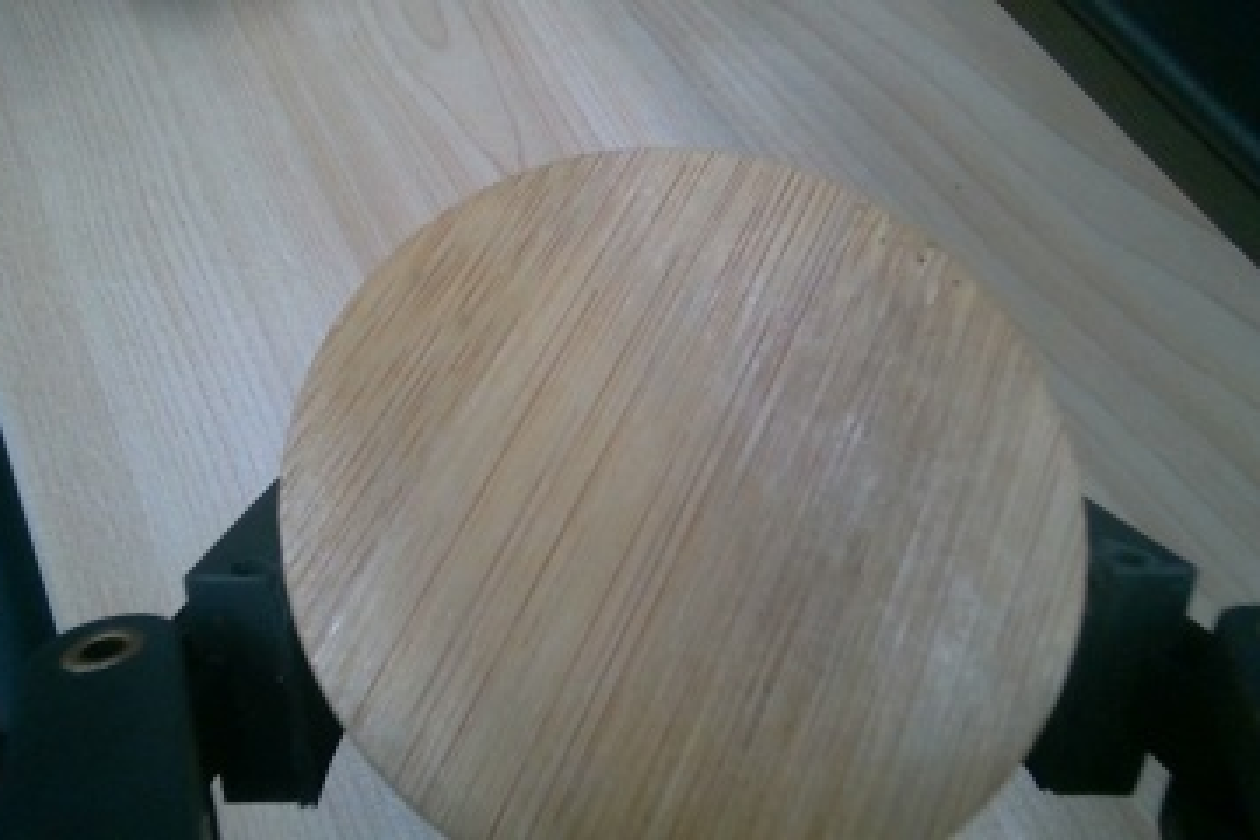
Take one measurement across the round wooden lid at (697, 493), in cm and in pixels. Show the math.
Physical span ≈ 6.3 cm
Edges: (285, 493), (1079, 493)
Span in pixels = 1079 − 285 = 794 px
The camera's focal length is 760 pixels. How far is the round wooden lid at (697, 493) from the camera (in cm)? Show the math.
Distance from the camera = focal length × physical span / span in pixels = 760 × 6.3 / 794 = 6.0 cm
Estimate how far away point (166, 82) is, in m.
0.191
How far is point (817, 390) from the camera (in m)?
0.063
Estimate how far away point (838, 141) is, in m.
0.180
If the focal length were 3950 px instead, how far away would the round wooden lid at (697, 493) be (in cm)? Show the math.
Distance from the camera = focal length × physical span / span in pixels = 3950 × 6.3 / 794 = 31.3 cm
